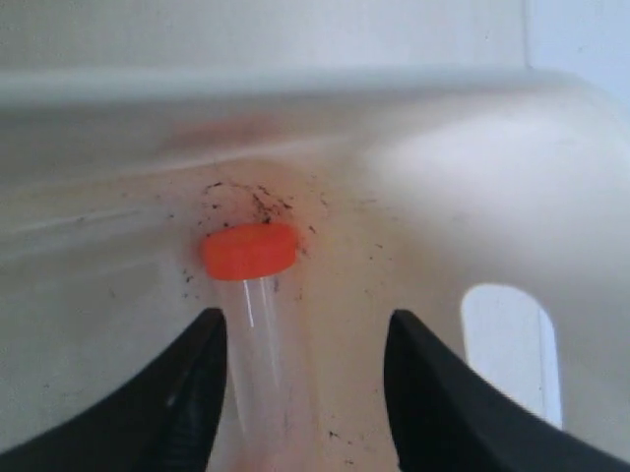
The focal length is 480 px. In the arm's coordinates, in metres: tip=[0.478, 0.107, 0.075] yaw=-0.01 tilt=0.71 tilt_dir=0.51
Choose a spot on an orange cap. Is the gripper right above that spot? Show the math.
Orange cap: at (248, 251)
Where the gripper would land: (186, 293)
Error right in the picture ~ 0.015 m
Error up in the picture ~ 0.017 m
Picture right, in the arm's axes = (cos(yaw), sin(yaw)) = (cos(-0.01), sin(-0.01)) = (1.000, -0.010)
Picture up, in the arm's axes = (-sin(yaw), cos(yaw)) = (0.010, 1.000)
Move = error right * picture right + error up * picture up = 0.015 * (1.000, -0.010) + 0.017 * (0.010, 1.000) = (0.015, 0.017) m
New position = tip + move = (0.478, 0.107) + (0.015, 0.017) = (0.493, 0.124) m
Distance to move = sqrt(0.015**2 + 0.017**2) = 0.023 m
Lined up (within 0.02 m)? 0.023 >= 0.02, so no
